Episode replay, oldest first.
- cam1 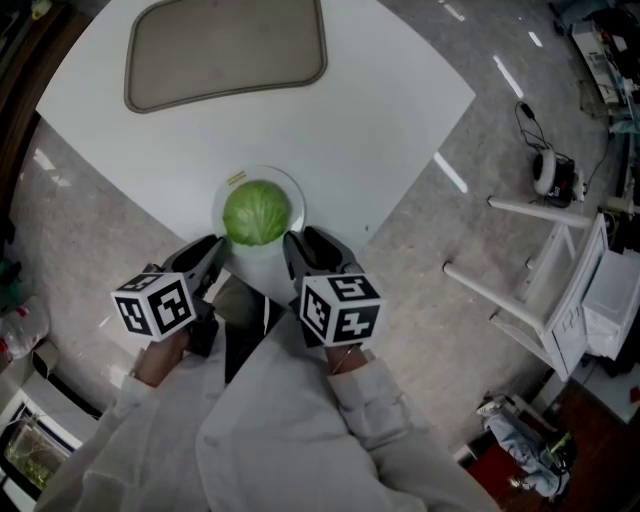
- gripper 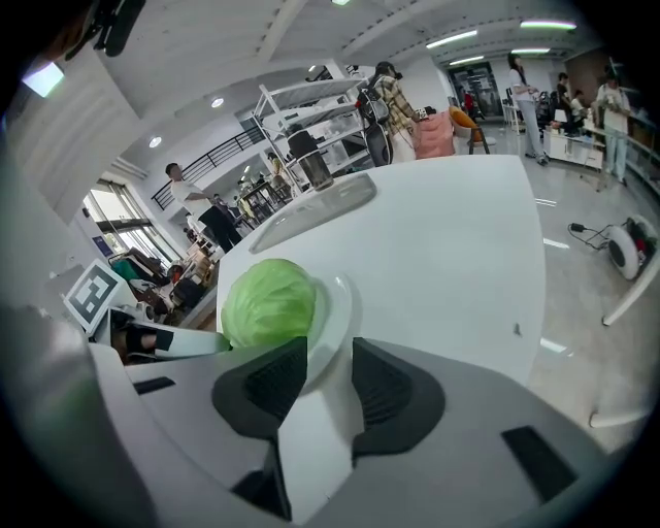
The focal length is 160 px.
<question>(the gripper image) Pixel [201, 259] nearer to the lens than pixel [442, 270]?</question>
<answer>No.</answer>
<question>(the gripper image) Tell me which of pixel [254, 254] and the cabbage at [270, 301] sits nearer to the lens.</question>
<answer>The cabbage at [270, 301].</answer>
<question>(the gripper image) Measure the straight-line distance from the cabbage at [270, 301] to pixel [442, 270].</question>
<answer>5.6 in.</answer>
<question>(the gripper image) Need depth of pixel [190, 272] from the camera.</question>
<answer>79.4 in.</answer>
